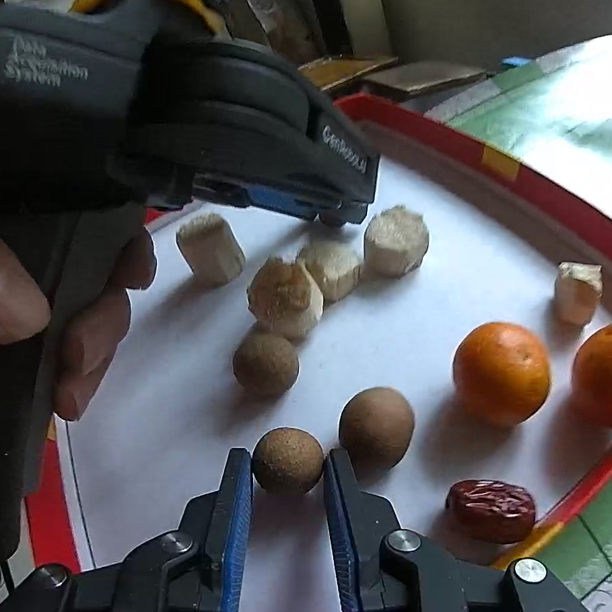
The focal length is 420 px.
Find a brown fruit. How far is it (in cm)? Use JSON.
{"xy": [285, 464], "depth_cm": 11.3}
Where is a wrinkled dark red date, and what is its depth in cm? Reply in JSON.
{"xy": [487, 510], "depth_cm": 9.7}
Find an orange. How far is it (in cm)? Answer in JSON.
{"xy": [503, 363], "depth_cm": 10.8}
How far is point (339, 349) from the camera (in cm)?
16.0
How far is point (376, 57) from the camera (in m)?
1.26
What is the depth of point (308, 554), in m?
0.12
